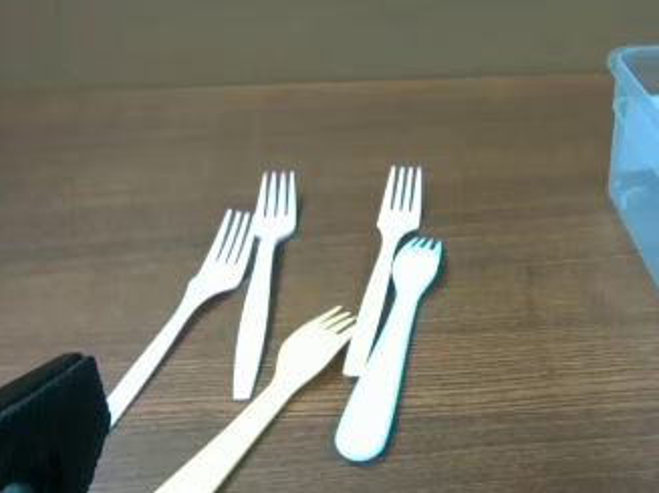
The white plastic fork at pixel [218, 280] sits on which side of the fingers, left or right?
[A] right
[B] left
[B] left
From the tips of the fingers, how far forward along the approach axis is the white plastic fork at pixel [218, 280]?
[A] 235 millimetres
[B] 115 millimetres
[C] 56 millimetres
[A] 235 millimetres
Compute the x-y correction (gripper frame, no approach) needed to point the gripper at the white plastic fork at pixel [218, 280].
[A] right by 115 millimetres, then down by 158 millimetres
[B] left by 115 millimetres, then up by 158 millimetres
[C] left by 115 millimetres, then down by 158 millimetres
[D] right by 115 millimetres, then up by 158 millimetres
[C] left by 115 millimetres, then down by 158 millimetres
